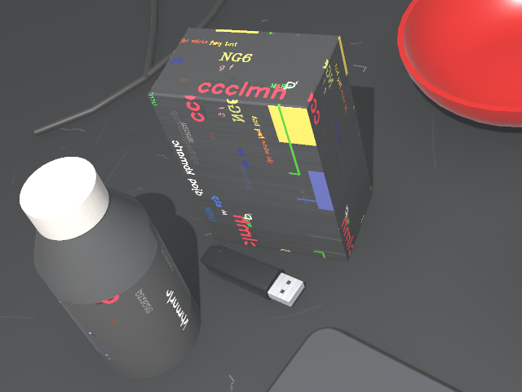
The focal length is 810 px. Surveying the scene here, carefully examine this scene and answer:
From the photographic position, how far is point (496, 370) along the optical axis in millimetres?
324

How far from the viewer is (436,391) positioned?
31.6 centimetres

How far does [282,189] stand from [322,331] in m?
0.062

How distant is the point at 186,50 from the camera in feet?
1.122

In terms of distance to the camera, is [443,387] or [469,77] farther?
[469,77]

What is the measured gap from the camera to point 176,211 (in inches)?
16.58

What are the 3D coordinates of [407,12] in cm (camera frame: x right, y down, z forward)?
(7.7, -9.6, 42.7)

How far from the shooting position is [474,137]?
1.332 feet

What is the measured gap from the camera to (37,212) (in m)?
0.295

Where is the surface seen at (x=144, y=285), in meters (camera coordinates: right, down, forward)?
(-0.046, 0.035, 0.322)

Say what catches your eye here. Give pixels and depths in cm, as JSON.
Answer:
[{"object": "USB stick", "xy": [251, 274], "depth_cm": 37.1}, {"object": "bottle", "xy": [109, 269], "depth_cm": 30.7}]

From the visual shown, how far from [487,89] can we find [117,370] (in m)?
0.231

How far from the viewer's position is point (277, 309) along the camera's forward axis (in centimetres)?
36.8

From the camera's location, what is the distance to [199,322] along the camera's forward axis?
37.1 cm

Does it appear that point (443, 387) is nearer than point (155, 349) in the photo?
Yes

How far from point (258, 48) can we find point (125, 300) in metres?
0.114

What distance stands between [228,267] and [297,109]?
10.1 centimetres
